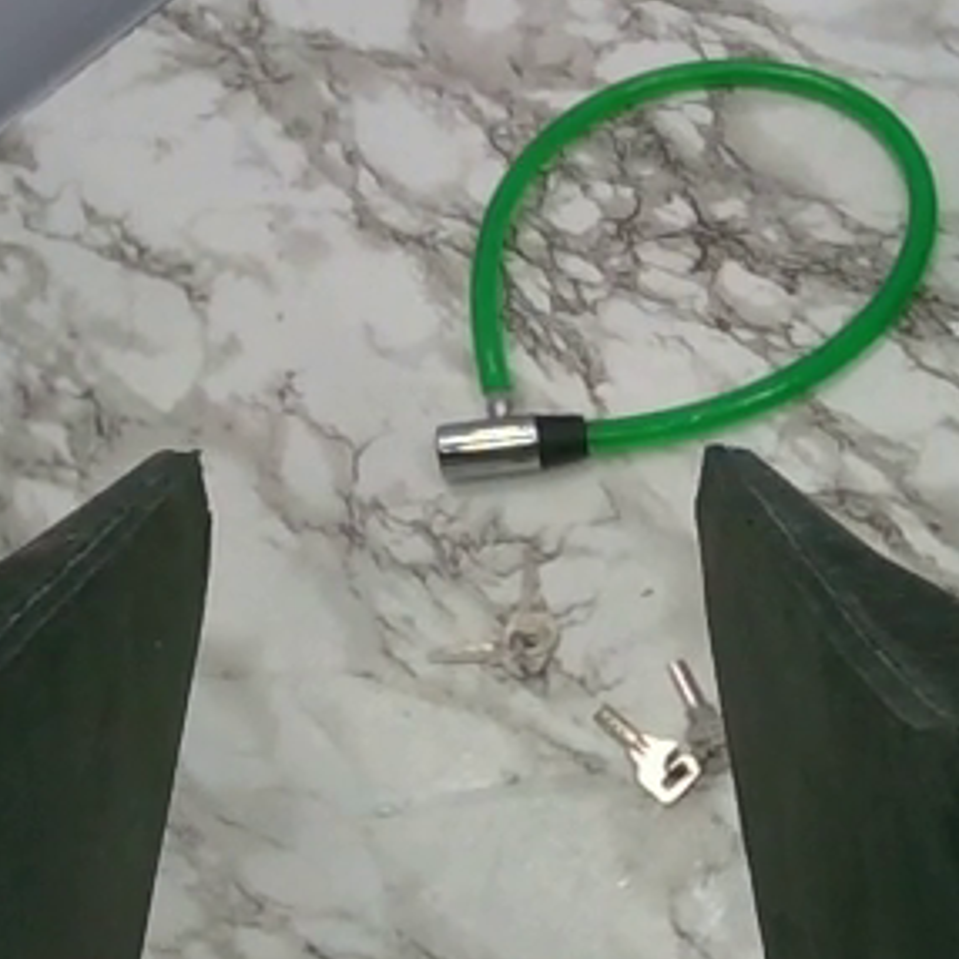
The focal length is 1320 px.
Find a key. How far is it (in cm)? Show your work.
Position in the image: (665, 766)
Endpoints: (594, 716), (688, 786)
Size in the image = √((688 − 594)² + (786 − 716)²) = 117 px
True size ≈ 3.9 cm
Depth = focal length × true size ÷ size in the image = 1320 × 3.9 ÷ 117 = 44.0 cm
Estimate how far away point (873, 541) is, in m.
0.482
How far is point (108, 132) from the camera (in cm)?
68.2
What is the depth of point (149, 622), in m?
0.120
